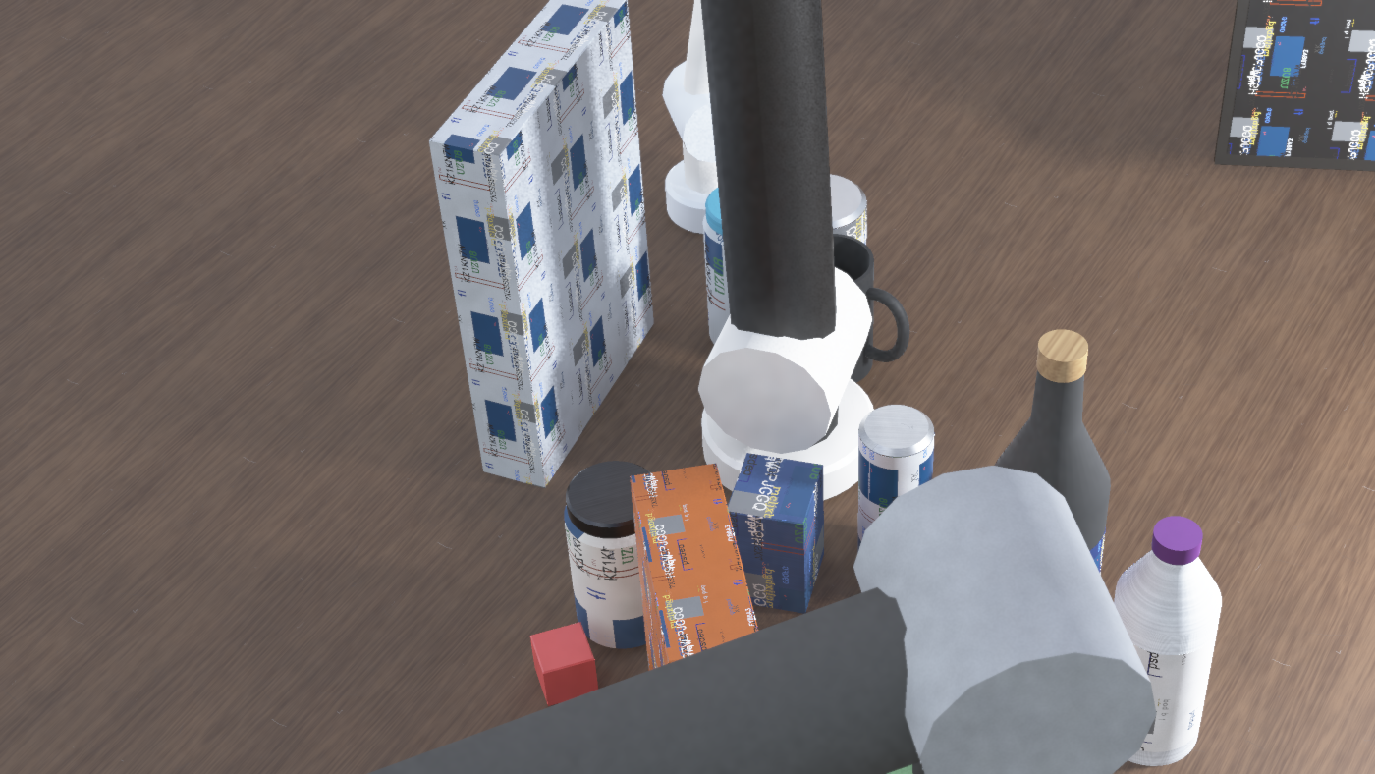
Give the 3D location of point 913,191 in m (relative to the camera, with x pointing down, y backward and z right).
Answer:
(-0.178, -1.878, 0.205)

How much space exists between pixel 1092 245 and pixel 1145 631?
0.57m

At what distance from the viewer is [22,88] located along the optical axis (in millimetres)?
2079

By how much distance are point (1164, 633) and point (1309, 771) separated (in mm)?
172

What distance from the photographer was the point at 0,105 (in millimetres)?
2059

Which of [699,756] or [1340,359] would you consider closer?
[699,756]

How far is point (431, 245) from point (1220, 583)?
758mm

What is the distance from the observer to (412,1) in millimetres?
2164

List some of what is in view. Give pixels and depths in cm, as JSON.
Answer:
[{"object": "jar", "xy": [605, 554], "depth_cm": 141.9}, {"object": "box", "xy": [546, 233], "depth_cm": 150.7}]

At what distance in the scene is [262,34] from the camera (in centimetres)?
213.1

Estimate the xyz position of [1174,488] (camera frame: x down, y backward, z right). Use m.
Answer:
(0.078, -1.583, 0.372)

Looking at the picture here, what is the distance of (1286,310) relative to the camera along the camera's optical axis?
5.673 feet

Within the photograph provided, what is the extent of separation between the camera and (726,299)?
1676 mm

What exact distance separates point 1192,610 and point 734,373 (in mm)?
391

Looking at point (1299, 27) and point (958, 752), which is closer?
point (958, 752)

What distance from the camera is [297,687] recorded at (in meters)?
1.48

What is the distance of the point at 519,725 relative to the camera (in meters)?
0.70

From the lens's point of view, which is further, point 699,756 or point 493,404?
point 493,404
